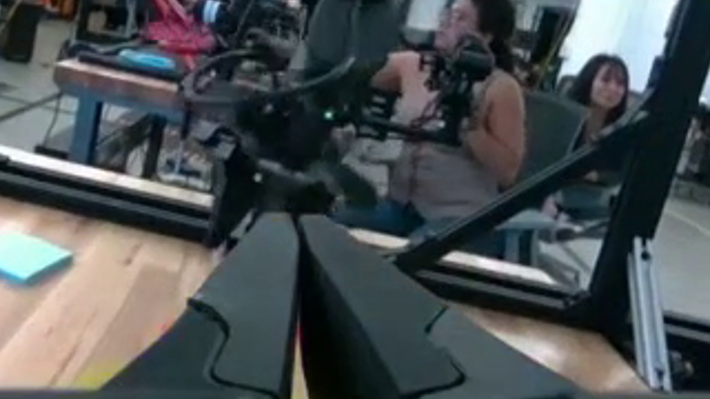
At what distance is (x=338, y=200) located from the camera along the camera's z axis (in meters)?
0.621

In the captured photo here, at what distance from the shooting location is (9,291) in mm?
537

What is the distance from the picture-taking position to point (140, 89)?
65.12 inches

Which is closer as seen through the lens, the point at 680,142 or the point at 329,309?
the point at 329,309

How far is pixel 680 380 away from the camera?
0.790m

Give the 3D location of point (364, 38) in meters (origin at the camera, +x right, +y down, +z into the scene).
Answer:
(0.007, -0.133, 0.593)

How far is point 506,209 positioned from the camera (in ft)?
2.509

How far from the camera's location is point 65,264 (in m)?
0.611

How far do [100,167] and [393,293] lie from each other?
6.082 feet

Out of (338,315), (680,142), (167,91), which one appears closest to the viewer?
(338,315)

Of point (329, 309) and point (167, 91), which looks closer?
point (329, 309)

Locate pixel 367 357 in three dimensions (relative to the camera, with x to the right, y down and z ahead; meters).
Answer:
(0.001, 0.015, 0.071)

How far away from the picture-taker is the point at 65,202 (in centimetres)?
73.3

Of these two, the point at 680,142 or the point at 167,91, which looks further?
the point at 167,91

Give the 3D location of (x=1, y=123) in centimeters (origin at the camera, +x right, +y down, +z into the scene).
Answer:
(-179.6, -37.9, 341.3)

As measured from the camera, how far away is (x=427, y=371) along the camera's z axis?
65 mm

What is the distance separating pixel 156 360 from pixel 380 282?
29 mm

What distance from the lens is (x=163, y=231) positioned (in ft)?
2.455

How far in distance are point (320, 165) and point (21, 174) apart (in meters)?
0.384

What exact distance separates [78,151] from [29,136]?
1.821 metres

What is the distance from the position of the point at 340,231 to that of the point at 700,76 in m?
0.726

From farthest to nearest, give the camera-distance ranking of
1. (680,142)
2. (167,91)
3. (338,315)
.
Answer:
(167,91) > (680,142) > (338,315)

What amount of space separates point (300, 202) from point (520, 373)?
0.541 metres
